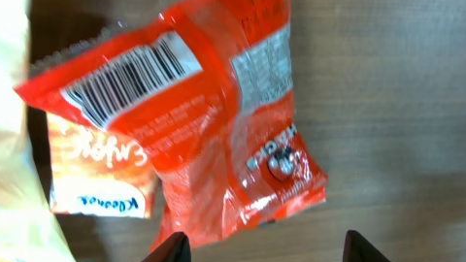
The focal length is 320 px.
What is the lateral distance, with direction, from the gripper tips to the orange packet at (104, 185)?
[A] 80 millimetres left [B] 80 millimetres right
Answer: [A]
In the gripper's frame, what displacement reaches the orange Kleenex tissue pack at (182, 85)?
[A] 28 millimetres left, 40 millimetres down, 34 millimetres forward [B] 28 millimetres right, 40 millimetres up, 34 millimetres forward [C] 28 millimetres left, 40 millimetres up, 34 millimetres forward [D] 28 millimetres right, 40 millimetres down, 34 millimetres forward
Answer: [C]
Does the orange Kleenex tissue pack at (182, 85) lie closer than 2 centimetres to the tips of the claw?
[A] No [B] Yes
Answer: [A]
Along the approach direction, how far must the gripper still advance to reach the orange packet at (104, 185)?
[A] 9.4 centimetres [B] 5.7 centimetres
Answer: [B]
